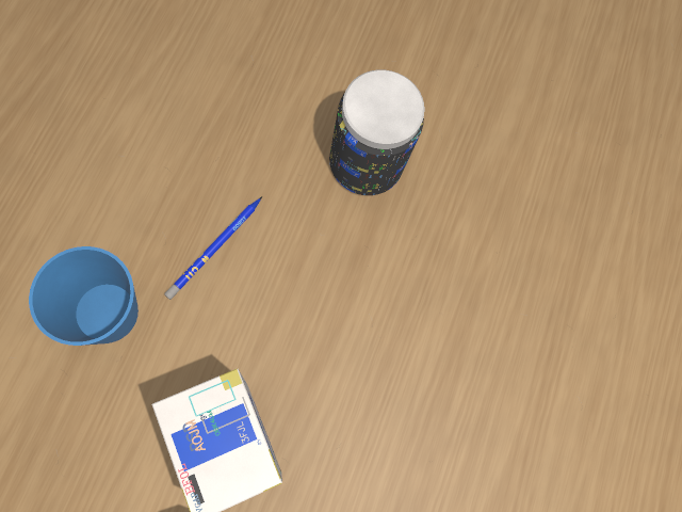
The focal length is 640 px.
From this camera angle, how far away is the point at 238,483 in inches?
18.05

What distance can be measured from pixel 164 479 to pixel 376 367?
9.02 inches

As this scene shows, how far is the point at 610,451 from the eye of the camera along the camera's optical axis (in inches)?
25.38

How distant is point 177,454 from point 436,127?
17.93 inches

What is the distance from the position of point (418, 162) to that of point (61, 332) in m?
0.405

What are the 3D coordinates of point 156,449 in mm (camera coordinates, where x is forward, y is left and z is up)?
(605, 176, -184)

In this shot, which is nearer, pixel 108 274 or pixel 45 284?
pixel 45 284

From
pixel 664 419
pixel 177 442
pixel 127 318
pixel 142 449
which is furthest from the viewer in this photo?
pixel 664 419

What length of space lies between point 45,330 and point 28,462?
141 millimetres

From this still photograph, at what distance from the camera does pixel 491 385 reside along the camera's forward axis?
652mm

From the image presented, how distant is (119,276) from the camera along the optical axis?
0.608 metres

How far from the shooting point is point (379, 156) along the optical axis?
1.946ft

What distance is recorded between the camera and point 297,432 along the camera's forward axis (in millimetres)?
621

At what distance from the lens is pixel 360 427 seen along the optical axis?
62.8cm

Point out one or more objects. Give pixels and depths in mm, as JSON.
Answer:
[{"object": "cup", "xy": [83, 298], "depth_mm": 634}, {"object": "pen", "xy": [211, 250], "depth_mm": 654}, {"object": "box", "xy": [217, 444], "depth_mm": 465}, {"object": "jar", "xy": [375, 131], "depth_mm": 576}]

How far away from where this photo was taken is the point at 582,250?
2.304 ft

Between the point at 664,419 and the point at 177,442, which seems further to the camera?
the point at 664,419

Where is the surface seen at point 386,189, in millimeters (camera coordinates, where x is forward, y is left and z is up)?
(686, -49, 72)
